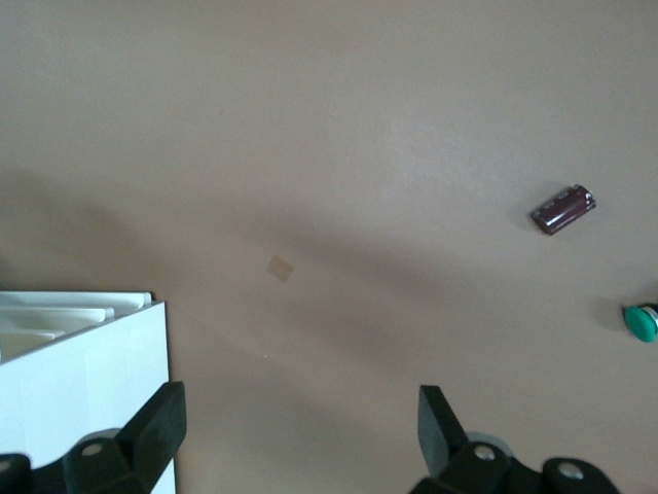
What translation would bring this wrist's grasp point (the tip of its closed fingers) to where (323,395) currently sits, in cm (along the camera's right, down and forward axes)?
(0.0, 12.5, 33.5)

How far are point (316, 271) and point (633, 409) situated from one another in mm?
383

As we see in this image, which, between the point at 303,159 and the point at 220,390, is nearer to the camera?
the point at 303,159

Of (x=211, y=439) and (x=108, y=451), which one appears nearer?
(x=108, y=451)

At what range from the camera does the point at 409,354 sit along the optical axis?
1.547ft

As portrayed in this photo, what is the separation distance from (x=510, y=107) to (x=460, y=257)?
0.551 ft

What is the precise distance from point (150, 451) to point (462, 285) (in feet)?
1.27

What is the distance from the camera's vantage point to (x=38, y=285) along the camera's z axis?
55.8 cm

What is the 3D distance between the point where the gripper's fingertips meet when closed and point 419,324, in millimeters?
323

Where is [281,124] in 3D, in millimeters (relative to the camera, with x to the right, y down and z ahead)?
(-59, -146, 466)

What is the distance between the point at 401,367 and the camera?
475 millimetres

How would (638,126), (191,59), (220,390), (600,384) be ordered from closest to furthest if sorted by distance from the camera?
1. (638,126)
2. (600,384)
3. (191,59)
4. (220,390)

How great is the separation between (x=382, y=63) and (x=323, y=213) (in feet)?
0.59

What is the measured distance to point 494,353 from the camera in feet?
1.49

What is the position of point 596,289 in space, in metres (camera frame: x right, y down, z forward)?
(0.285, 0.044, 0.424)

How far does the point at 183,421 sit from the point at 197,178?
0.39 m

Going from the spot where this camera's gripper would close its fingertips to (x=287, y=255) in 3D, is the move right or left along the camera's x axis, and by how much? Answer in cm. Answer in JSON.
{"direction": "left", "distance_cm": 4.3}

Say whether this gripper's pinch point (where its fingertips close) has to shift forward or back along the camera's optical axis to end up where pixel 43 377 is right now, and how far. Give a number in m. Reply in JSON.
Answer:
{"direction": "forward", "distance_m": 0.177}

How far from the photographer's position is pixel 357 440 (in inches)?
19.61

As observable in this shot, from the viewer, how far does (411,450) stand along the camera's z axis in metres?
0.49

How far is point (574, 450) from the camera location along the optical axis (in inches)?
17.72

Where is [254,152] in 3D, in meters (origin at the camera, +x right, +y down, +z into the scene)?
(-0.092, -0.115, 0.476)

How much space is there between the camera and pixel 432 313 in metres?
0.46

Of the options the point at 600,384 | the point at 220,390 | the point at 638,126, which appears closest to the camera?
the point at 638,126

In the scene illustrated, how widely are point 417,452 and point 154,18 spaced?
61.9cm

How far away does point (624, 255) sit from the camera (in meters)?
0.41

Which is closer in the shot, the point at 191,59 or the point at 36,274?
the point at 191,59
